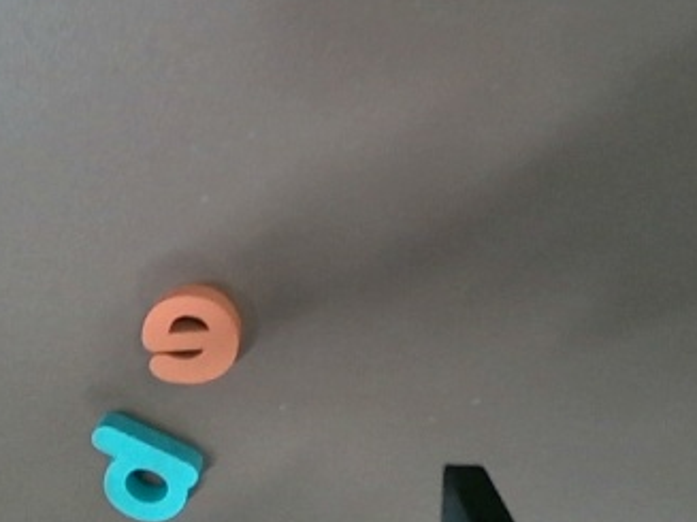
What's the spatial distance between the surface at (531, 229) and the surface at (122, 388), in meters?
0.118 meters.

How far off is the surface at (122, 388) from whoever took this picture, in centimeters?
22.8 centimeters.

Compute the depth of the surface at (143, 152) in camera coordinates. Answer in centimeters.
20.3 centimeters.

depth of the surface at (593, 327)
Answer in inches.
8.8 inches.

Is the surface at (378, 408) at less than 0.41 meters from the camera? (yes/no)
Yes.

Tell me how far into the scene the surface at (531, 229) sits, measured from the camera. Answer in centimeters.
21.4 centimeters.

